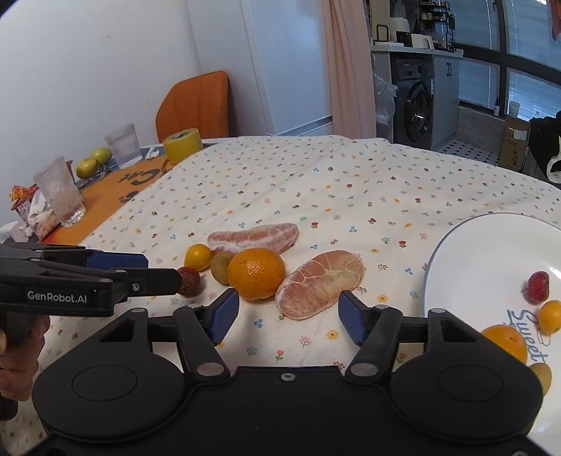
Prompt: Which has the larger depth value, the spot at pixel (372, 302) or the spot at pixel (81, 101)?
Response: the spot at pixel (81, 101)

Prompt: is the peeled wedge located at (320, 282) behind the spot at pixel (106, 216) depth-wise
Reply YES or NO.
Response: NO

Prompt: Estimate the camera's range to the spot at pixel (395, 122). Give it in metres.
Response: about 1.401 m

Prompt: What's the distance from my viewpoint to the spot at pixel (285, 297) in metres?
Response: about 0.182 m

